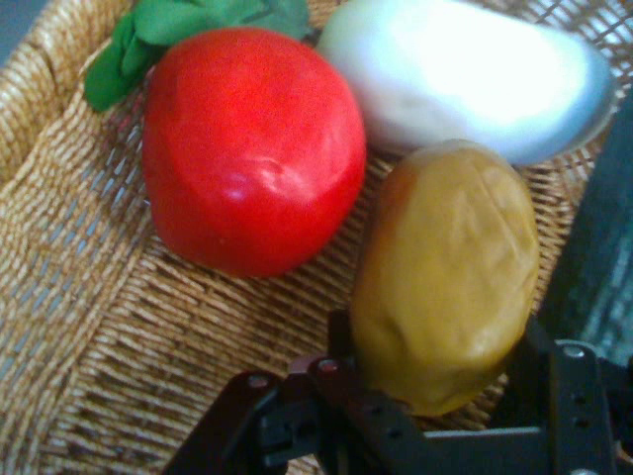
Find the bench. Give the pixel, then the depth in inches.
I don't see the bench anywhere in the frame.
Distance of the point at x=165, y=123 from the lens (inches)? Tell me briefly.
About 6.6 inches.
what depth is the point at x=434, y=107 at
(Unit: inches) Tell me briefly.
About 8.0 inches.
